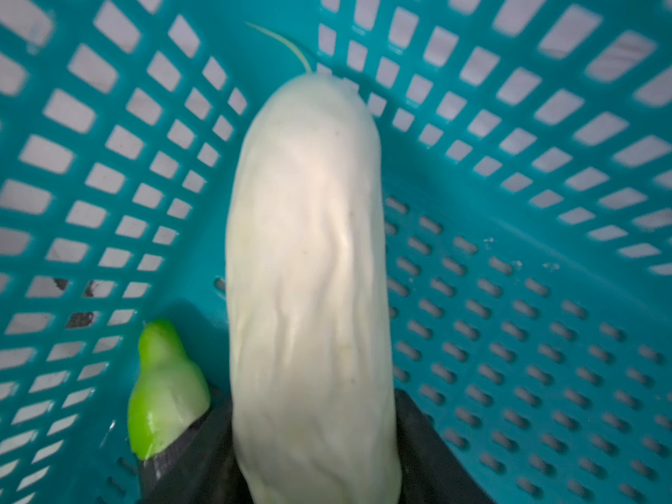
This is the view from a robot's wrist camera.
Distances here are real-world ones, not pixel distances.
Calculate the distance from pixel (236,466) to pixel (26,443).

79 mm

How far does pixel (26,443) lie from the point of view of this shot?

87 mm

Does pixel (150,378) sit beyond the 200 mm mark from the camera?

nope

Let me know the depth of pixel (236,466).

72 mm

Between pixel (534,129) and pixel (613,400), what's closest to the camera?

pixel (534,129)

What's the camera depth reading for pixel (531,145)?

84 mm

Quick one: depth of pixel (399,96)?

90 mm

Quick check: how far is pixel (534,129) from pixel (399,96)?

38 mm

